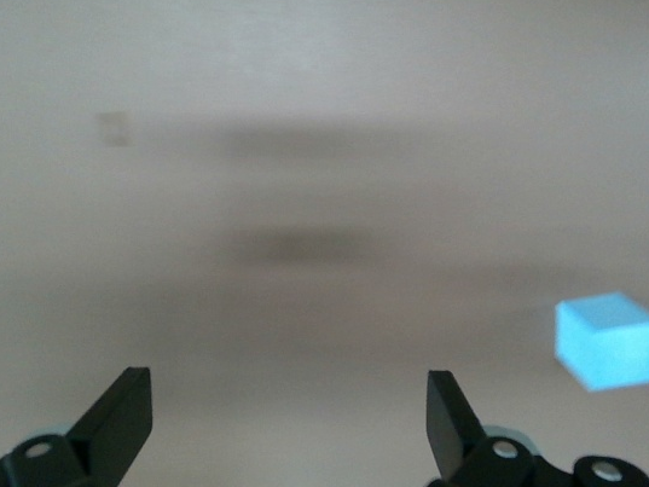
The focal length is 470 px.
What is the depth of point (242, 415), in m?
0.47
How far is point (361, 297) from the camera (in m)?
0.45
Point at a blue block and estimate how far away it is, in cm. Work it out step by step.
Pixel: (608, 336)
Opposite edges: (609, 294), (609, 388)
Apparent size = 388 - 294 = 94 px
Real size: about 8.9 cm
Distance from the camera = focal length * real size / apparent size = 470 * 8.9 / 94 = 44.5 cm
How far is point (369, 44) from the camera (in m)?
0.39
